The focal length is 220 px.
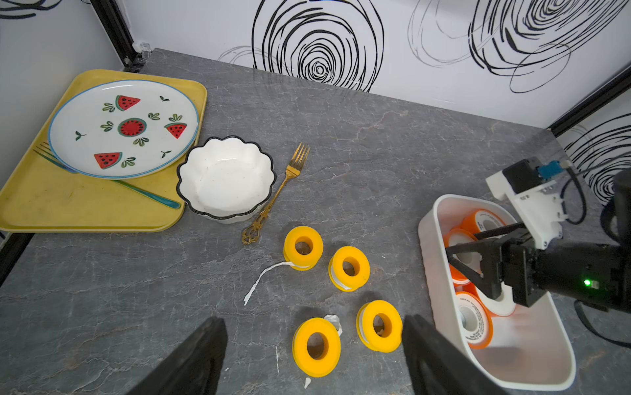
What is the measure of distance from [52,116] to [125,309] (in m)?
0.32

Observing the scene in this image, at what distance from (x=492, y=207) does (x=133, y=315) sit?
558mm

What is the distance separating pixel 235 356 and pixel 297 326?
3.20 inches

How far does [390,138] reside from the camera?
511mm

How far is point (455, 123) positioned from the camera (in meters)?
0.59

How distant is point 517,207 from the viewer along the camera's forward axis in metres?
0.25

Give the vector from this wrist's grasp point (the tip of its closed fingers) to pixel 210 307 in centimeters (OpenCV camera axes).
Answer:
(-13.5, 8.2, 19.2)

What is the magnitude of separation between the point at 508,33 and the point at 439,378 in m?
0.71

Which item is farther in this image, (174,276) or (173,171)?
(173,171)

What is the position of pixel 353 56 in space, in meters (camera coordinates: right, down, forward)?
(0.098, -0.326, 0.537)

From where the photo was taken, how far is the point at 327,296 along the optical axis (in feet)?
1.06

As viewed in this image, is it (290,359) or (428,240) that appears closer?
(290,359)

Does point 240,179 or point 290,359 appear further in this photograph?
point 240,179

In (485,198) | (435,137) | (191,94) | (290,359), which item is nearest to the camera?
(290,359)

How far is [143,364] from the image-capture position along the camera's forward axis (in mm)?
249

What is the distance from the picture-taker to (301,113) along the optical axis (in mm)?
492

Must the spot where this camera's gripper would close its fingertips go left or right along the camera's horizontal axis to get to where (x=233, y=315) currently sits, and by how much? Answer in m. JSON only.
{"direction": "left", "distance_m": 0.104}

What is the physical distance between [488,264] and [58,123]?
0.64 metres

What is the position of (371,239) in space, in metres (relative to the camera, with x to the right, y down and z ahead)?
(0.100, 0.065, 0.380)

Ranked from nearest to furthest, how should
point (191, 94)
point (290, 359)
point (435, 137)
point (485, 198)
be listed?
point (290, 359)
point (191, 94)
point (485, 198)
point (435, 137)

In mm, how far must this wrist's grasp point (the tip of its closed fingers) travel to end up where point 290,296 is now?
233

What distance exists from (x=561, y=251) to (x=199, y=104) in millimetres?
575

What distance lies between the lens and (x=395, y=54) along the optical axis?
0.53m

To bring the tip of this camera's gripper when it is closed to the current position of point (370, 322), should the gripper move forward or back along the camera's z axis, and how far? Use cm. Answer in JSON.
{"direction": "forward", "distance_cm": 19.9}

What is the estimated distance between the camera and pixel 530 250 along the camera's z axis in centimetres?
24.4

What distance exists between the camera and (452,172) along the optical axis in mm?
498

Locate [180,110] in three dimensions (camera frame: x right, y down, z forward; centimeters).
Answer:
(-24.8, -15.5, 41.0)
